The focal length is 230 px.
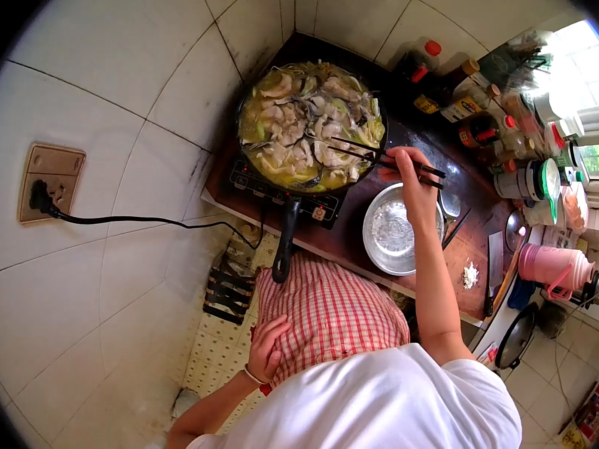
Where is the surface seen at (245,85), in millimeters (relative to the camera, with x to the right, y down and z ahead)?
(-144, -364, 508)

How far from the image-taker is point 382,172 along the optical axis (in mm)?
342

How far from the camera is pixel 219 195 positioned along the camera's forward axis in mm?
594

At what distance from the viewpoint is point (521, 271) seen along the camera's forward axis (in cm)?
58.3

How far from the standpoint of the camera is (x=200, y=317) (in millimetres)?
1345

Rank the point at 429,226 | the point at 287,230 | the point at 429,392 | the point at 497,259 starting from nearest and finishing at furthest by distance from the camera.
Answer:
the point at 429,392
the point at 429,226
the point at 287,230
the point at 497,259

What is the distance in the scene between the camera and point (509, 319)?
627 mm

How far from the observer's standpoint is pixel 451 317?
0.304m

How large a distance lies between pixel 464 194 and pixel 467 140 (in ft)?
0.566

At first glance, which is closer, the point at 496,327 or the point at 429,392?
the point at 429,392

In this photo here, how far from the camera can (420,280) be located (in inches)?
12.85

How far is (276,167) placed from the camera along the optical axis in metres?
0.444

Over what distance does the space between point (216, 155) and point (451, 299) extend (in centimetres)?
63.3

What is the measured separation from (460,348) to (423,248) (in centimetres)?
17.0

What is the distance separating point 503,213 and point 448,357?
0.664 metres

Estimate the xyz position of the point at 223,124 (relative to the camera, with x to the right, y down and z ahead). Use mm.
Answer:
(-198, -260, 531)

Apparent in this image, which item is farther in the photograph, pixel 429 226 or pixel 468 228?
pixel 468 228

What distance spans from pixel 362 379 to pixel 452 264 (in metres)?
0.583

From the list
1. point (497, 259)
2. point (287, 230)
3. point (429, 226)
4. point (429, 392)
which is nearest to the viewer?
point (429, 392)

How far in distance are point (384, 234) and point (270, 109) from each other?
425 millimetres

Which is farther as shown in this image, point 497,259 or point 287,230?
point 497,259

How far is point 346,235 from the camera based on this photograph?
0.596 m

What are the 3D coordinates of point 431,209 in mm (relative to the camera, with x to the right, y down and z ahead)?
(189, -24, 291)
